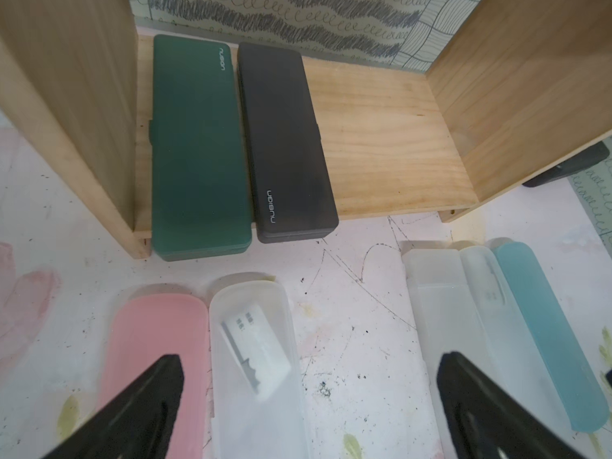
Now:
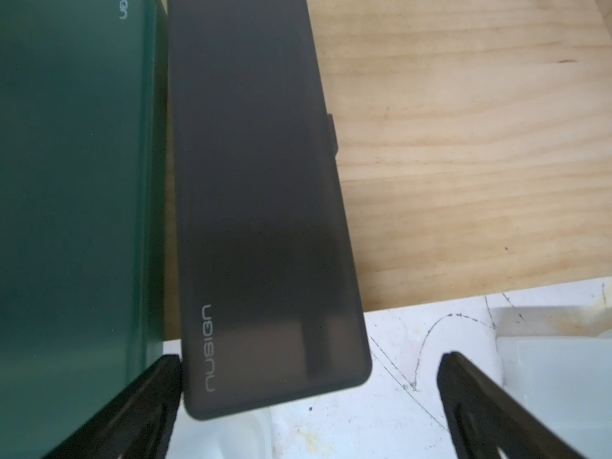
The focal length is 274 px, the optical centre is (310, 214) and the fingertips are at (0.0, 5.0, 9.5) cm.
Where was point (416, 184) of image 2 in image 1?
[358, 162]
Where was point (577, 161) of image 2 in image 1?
[426, 158]
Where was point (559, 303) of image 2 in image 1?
[431, 239]
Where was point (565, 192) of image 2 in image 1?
[422, 170]
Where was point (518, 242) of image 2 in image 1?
[404, 189]
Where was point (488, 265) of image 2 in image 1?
[392, 198]
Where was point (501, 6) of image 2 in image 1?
[391, 87]
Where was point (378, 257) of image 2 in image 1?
[343, 192]
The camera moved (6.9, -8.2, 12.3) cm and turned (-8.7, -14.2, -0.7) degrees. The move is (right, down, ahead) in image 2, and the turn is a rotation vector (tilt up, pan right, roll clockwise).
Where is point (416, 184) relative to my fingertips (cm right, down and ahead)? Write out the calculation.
In image 1: (358, 162)
Lens distortion: small, but non-square pixels can throw off triangulation
Depth by eye ≈ 14.6 cm
Right of the camera = (x − centre x) × depth / focal length = (416 − 310) × 14.6 / 274 = 5.6 cm
Down from the camera = (y − centre y) × depth / focal length = (184 − 214) × 14.6 / 274 = -1.6 cm
Offset = (right, down, depth) − fingertips = (5.6, -1.6, 14.6) − (0.0, 5.0, 9.5) = (5.6, -6.6, 5.1) cm
Is that point where the fingertips would close? no
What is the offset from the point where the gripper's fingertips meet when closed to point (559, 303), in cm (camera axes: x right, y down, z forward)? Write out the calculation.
In image 1: (431, 239)
Lens distortion: small
Without the rotation = (431, 239) rotated by (8.7, 14.2, 0.7) degrees = (524, 200)
Parallax in y = 200 − 303 = -103 px
Pixels from centre = 200 − 214 = -14 px
Depth = (focal length × move down − pixels from centre × move ahead) / parallax = (274 × (-8.2) − (-14) × 12.3) / (-103) = (-2246.8 − (-172.2)) / (-103) = -2074.6 / (-103) = 20.1 cm
Right of the camera ≈ 18.3 cm
Down from the camera ≈ 6.2 cm
Offset = (right, down, depth) − fingertips = (18.3, 6.2, 20.1) − (0.0, 5.0, 9.5) = (18.3, 1.2, 10.6) cm
Is that point where the fingertips would close? no
